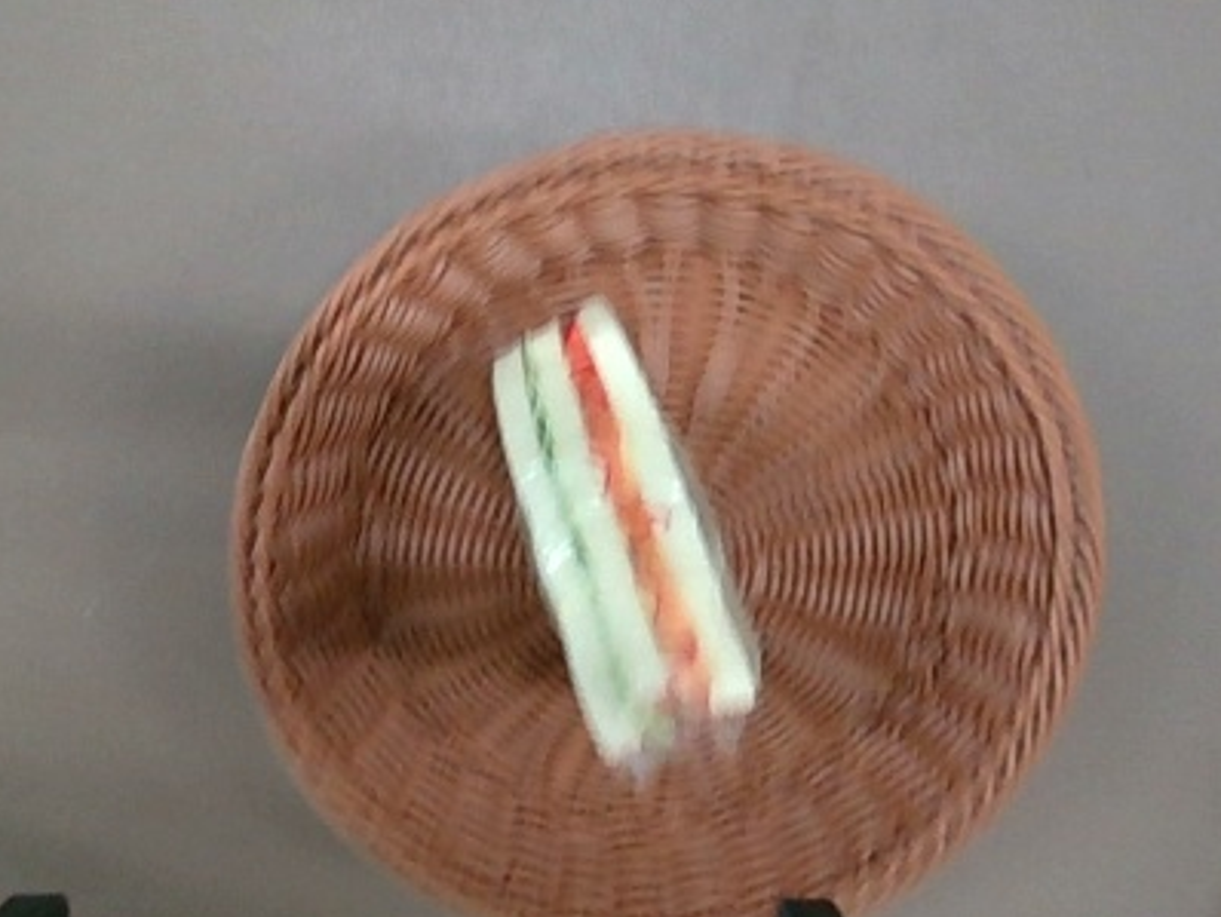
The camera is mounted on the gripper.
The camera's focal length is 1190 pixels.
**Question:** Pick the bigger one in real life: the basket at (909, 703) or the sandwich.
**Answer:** the basket

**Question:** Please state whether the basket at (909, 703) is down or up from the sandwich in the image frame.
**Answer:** down

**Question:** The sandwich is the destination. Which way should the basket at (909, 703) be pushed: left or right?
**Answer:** left

